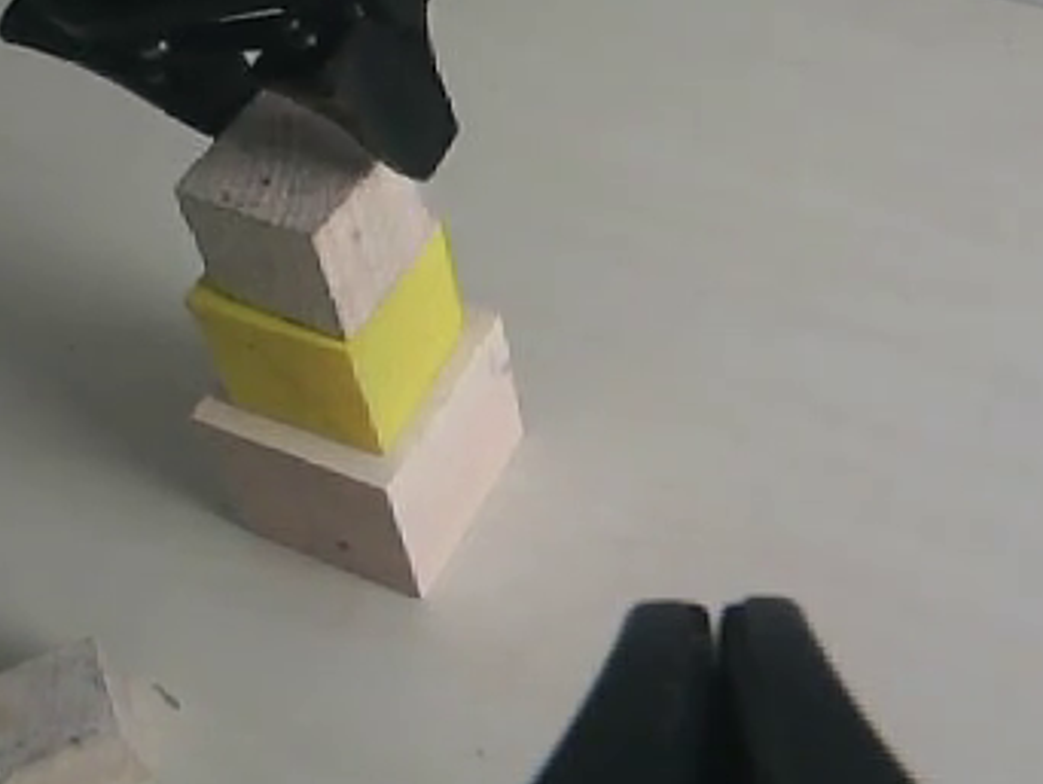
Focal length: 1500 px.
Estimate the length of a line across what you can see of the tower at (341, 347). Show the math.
Real span ≈ 10.1 cm
Edges: (212, 358), (504, 334)
Span in pixels = sqrt((504 - 212)^2 + (358 - 334)^2) = 293 px
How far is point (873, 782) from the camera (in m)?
0.09
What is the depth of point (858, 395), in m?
0.62
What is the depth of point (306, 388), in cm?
48.7
